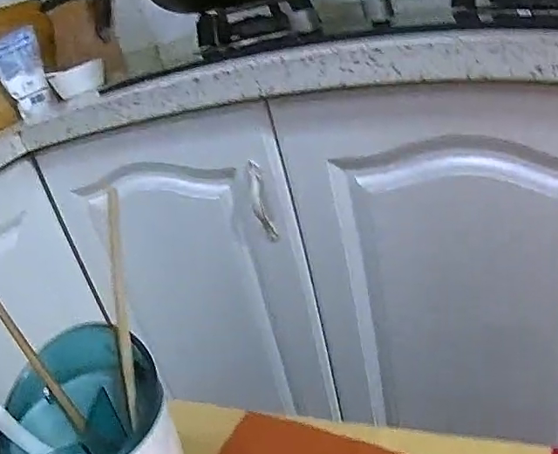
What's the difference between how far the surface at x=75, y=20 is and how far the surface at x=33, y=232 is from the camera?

by 22.6 cm

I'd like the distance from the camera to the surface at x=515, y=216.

It's 54.8 cm away.

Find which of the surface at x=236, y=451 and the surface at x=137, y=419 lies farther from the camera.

The surface at x=236, y=451 is further.

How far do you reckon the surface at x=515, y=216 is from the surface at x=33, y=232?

~72.9 cm

